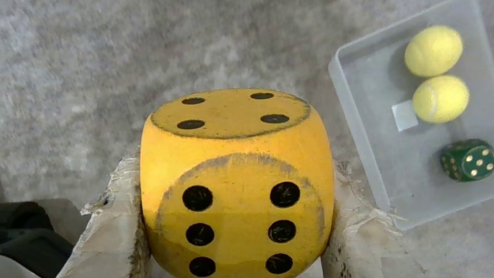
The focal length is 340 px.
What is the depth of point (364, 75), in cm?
50.7
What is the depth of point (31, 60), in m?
0.54
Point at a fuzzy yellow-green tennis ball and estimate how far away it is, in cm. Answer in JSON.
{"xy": [434, 49], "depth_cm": 44.3}
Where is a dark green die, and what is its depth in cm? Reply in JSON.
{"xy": [469, 154], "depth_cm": 47.0}
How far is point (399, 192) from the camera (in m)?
0.54
